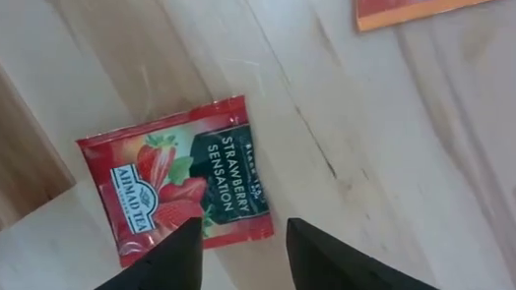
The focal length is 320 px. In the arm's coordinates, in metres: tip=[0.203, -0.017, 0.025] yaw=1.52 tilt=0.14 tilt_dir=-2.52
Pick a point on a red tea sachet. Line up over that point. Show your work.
Red tea sachet: pixel (176, 177)
Spot straight below the gripper: (248, 195)
Error right in the image ≈ -0.032 m
Error up in the image ≈ 0.008 m
Image right, in the arm's axes = (cos(yaw), sin(yaw)) = (cos(1.52), sin(1.52)) = (0.051, 0.999)
Image up, in the arm's axes = (-sin(yaw), cos(yaw)) = (-0.999, 0.051)
Move = error right · image right + error up · image up = -0.032 · (0.051, 0.999) + 0.008 · (-0.999, 0.051) = (-0.010, -0.032) m
Target = tip + move = (0.203, -0.017) + (-0.010, -0.032) = (0.193, -0.049) m
Length of the move = √((-0.010)² + (-0.032)²) = 0.034 m
Lined up already (within 0.02 m)? 0.034 ≥ 0.02, so no
